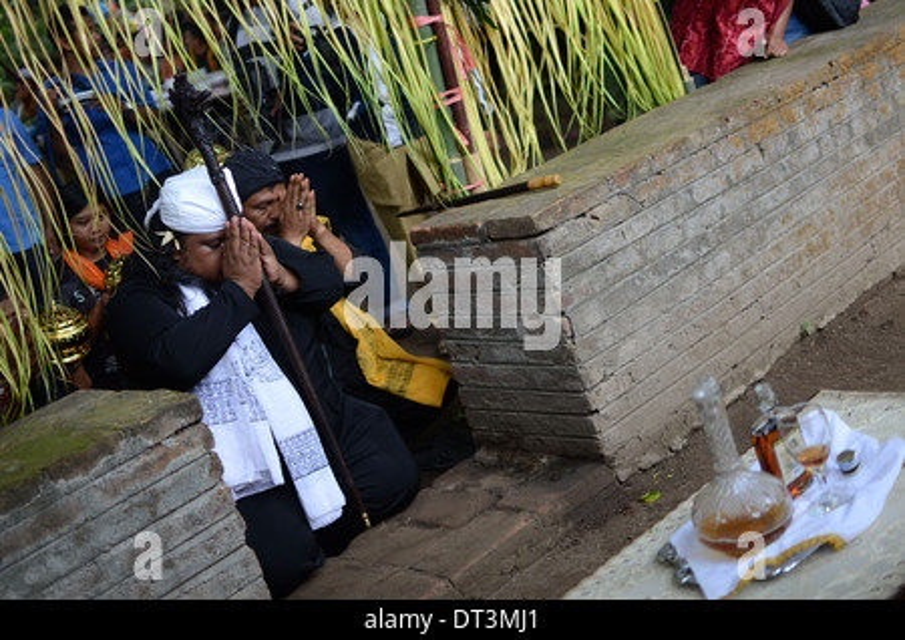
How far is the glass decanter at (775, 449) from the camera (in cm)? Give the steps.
Endpoints: (762, 381), (793, 497)
Physical size ≈ 31.2 cm
Apparent size = √((793 − 762)² + (497 − 381)²) = 120 px
Focal length ≈ 1100 px
Distance from the camera = focal length × physical size / apparent size = 1100 × 31.2 / 120 = 286.0 cm
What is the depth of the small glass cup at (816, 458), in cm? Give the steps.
Endpoints: (799, 404), (832, 511)
Physical size ≈ 28.4 cm
Apparent size = √((832 − 799)² + (511 − 404)²) = 112 px
Distance from the camera = focal length × physical size / apparent size = 1100 × 28.4 / 112 = 278.9 cm
